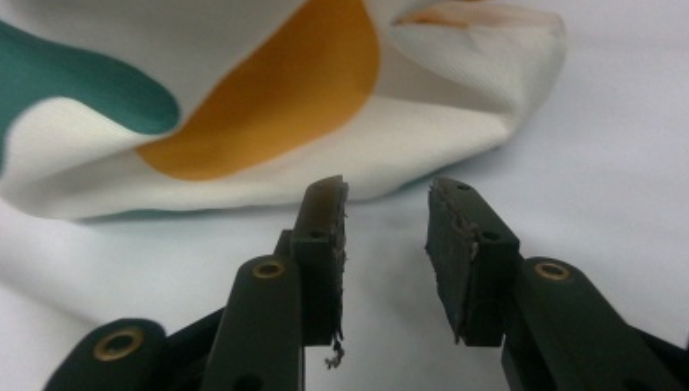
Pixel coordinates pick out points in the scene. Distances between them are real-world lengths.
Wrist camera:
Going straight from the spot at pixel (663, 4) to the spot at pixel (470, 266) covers 22.9 centimeters.
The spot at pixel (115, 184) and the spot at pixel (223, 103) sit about 5.1 centimeters from each other.
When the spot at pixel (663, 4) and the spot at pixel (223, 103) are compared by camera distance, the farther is the spot at pixel (663, 4).
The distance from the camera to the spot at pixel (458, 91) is 12.1 centimeters.
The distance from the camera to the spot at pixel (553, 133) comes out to 16.6 centimeters.
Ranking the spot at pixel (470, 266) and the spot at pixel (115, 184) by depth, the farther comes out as the spot at pixel (115, 184).
